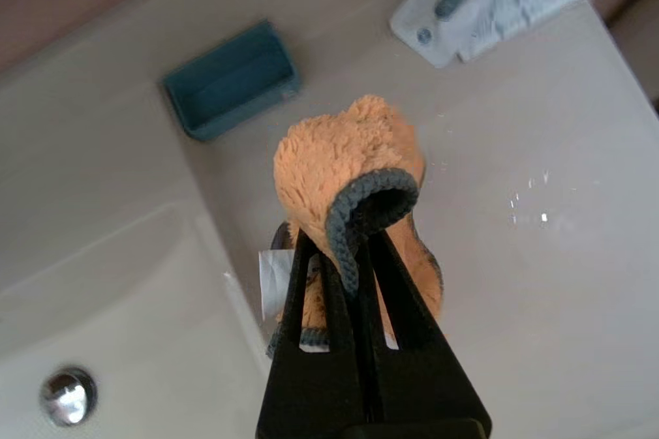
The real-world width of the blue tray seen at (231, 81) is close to 6.9 centimeters.
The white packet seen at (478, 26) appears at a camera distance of 37.5 centimeters.
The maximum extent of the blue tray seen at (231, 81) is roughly 12.4 centimeters.
